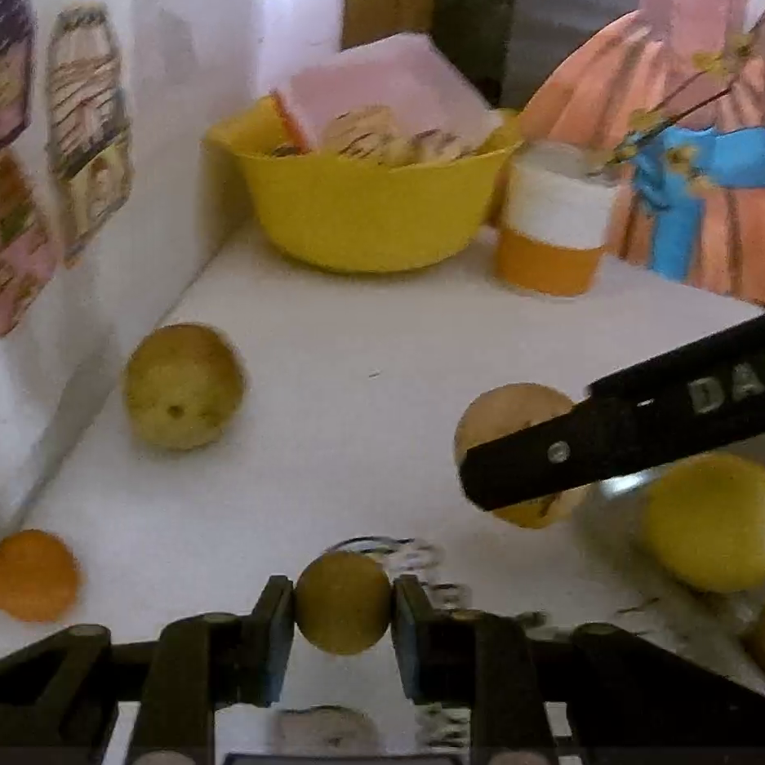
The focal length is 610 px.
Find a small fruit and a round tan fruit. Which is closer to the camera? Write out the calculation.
Small fruit: at (343, 591), depth ≈ 14.1 cm
Round tan fruit: at (515, 406), depth ≈ 17.4 cm
Compare the depths: 14.1 < 17.4
Answer: small fruit
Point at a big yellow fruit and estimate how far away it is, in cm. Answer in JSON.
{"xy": [719, 518], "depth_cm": 18.6}
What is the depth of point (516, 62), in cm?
59.0
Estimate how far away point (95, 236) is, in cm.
23.0
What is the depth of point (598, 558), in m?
0.23
